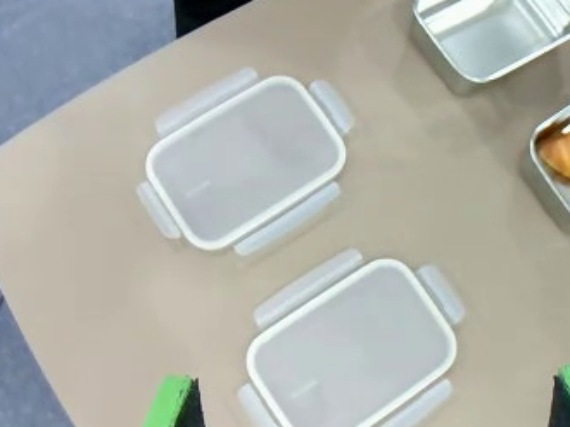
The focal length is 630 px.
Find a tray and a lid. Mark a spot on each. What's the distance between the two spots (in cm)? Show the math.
Tray: at (494, 14), depth ≈ 72.4 cm
Lid: at (365, 346), depth ≈ 59.6 cm
Offset across the image ≈ 39.9 cm
Depth offset = 72.4 − 59.6 = 12.8 cm
Distance = √(offset across the image² + depth offset²) = √(39.9² + 12.8²) = 41.9 cm
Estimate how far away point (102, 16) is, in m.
1.605
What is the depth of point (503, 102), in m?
0.694
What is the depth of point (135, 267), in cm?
58.1
